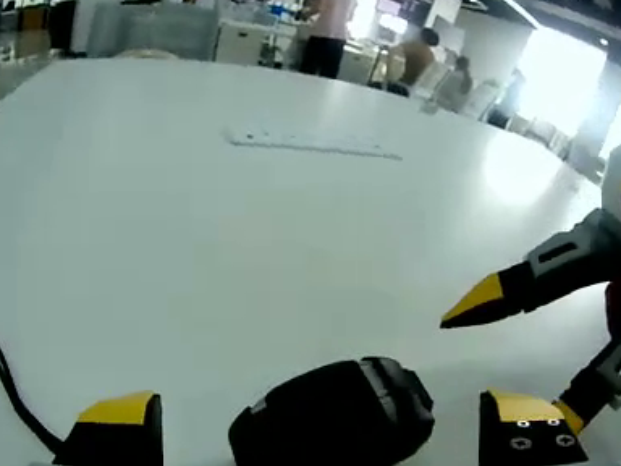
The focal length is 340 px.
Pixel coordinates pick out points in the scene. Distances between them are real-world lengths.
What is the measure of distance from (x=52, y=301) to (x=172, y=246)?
0.365 feet

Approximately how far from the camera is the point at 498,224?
46.3cm

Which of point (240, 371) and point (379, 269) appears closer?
point (240, 371)

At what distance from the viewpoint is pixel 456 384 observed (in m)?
0.216

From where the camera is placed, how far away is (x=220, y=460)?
5.76 inches

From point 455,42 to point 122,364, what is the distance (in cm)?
676.2

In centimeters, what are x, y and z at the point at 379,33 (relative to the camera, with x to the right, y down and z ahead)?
(98.7, -303.7, 450.1)

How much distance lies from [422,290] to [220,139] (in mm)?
333

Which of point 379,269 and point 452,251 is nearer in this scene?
point 379,269

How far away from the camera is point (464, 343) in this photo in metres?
0.251

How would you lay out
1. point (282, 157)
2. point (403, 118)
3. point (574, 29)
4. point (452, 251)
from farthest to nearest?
point (574, 29) > point (403, 118) > point (282, 157) > point (452, 251)

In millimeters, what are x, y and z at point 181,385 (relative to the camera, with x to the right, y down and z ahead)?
(-76, 88, 177)

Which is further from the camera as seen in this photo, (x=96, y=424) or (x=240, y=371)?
(x=240, y=371)

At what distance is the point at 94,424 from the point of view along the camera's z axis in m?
0.073

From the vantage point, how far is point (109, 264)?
0.765 ft

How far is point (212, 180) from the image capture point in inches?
14.38

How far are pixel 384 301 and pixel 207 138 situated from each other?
33.0 centimetres

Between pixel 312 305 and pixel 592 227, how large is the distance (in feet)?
0.681

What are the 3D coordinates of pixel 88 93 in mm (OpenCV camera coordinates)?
(-436, -265, 522)

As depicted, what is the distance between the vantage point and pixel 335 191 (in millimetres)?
409

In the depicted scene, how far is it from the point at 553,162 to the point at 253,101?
48.56 inches

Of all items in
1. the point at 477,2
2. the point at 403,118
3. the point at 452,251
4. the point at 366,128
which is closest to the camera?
the point at 452,251

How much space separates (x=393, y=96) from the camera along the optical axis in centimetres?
112.2
